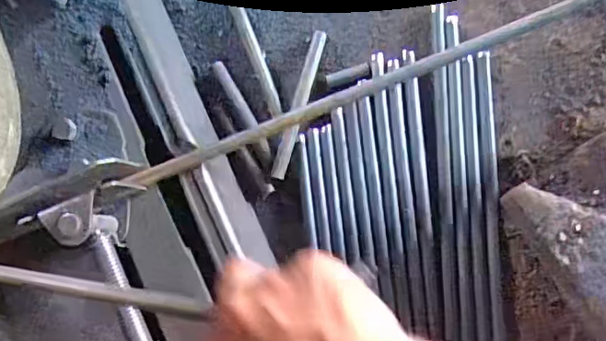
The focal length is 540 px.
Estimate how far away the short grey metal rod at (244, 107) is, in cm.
49.5
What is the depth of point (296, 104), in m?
0.483
